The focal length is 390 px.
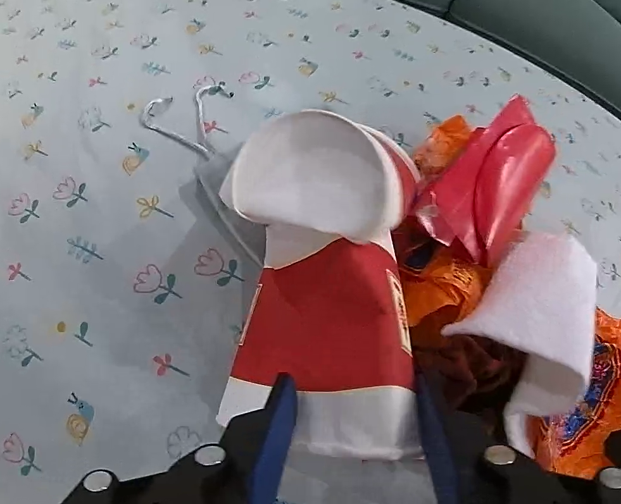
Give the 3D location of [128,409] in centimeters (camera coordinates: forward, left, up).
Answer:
(14.5, 8.0, -6.5)

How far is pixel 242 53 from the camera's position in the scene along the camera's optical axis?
9.87 inches

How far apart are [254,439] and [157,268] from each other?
115mm

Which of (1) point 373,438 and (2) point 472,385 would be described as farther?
(2) point 472,385

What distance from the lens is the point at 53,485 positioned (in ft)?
0.400

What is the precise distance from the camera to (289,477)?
0.475 ft

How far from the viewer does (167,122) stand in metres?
0.212

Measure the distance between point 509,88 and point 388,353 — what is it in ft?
1.004

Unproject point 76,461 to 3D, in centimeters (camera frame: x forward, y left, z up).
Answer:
(13.0, 10.5, -8.7)

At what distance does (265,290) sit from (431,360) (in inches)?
2.75

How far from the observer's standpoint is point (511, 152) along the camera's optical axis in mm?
171

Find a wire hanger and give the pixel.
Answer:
(180, 140)

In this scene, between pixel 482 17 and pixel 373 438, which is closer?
pixel 373 438

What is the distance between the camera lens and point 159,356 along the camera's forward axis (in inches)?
6.23

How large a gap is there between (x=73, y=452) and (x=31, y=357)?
48 mm

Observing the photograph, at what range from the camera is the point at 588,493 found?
0.178 feet

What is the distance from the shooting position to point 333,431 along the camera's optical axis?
11.0 centimetres

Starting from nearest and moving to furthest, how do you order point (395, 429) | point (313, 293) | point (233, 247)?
point (395, 429)
point (313, 293)
point (233, 247)
